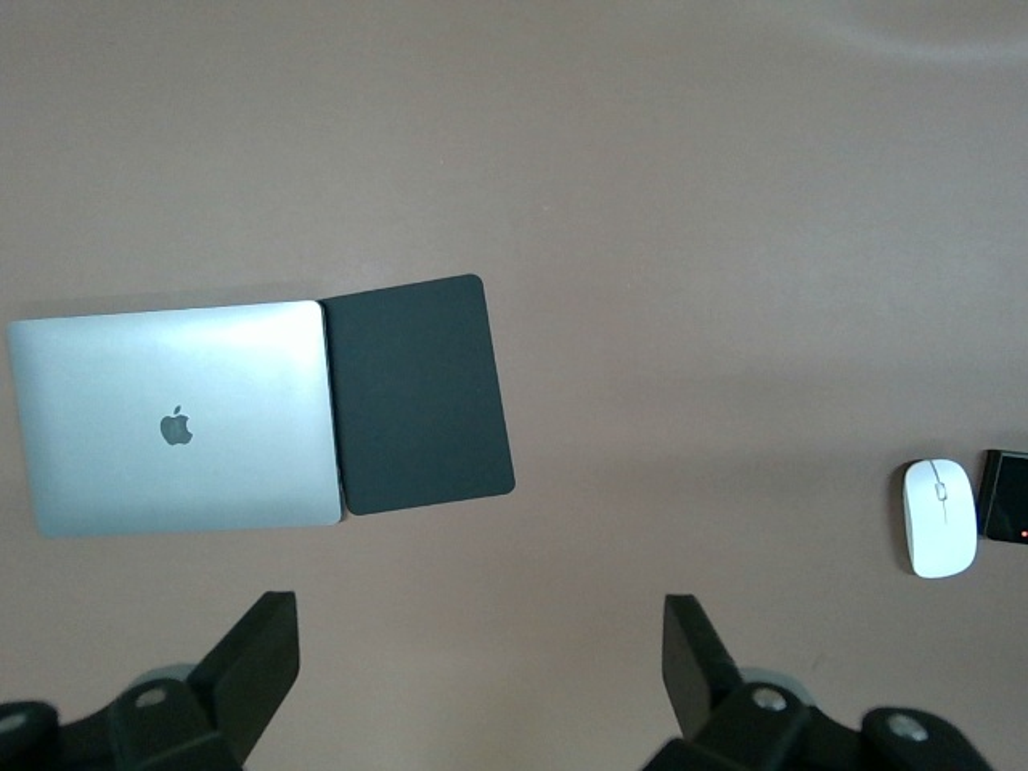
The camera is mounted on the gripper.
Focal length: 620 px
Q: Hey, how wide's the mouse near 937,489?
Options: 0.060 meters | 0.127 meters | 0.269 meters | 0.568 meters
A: 0.060 meters
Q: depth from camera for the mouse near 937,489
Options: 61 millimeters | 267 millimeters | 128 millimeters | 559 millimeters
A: 559 millimeters
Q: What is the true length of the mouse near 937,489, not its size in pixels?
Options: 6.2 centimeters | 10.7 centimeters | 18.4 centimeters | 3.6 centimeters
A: 10.7 centimeters
